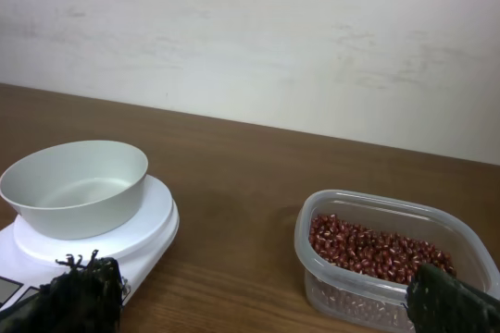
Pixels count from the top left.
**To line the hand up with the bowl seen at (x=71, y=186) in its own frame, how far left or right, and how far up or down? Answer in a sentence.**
Move 216 mm left and 83 mm down.

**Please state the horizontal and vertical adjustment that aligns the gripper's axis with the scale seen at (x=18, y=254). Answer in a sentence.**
Go 225 mm left and 111 mm down.

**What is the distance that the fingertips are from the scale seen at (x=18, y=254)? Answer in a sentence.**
That's about 284 mm.

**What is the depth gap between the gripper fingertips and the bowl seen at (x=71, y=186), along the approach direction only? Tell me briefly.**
Around 212 mm to go.

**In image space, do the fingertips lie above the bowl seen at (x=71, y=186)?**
No.

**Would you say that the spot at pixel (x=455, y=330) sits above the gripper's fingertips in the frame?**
No.

